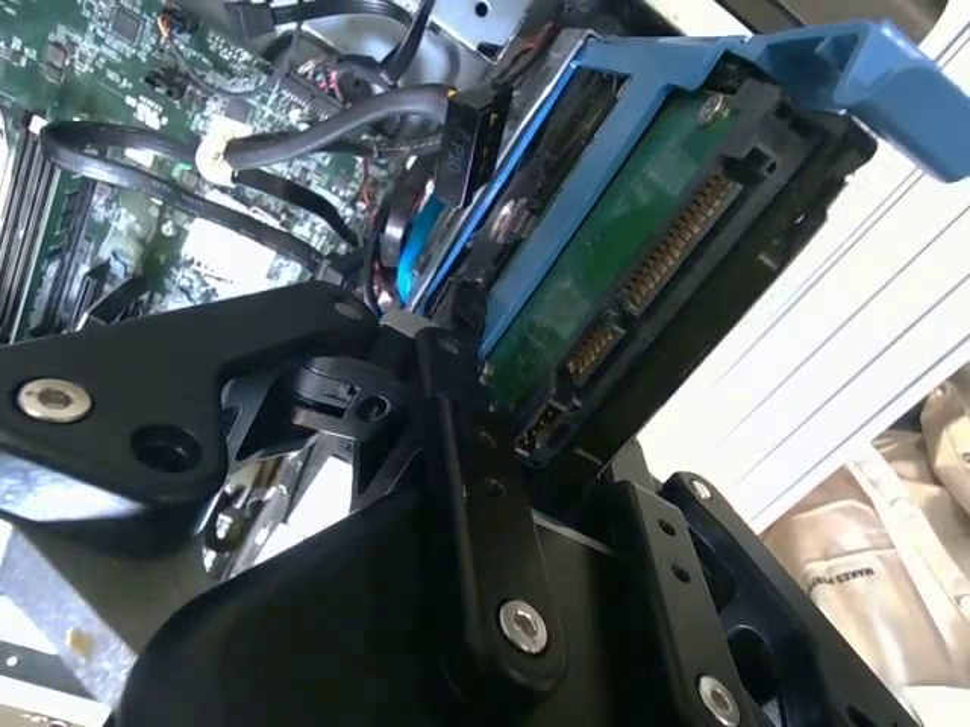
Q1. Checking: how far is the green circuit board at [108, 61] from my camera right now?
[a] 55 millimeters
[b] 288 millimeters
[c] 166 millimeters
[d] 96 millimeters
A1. [b]

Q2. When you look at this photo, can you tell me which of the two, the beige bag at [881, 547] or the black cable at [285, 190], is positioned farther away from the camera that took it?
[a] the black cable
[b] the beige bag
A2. [b]

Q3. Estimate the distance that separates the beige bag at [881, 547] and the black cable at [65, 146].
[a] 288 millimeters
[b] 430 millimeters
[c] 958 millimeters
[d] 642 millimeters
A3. [d]

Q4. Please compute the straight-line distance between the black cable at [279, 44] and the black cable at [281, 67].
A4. 11 millimeters

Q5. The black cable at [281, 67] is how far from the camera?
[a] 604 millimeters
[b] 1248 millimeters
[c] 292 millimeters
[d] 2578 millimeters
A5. [c]

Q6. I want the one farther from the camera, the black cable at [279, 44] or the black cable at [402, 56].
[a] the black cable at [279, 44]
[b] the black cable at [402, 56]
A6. [a]

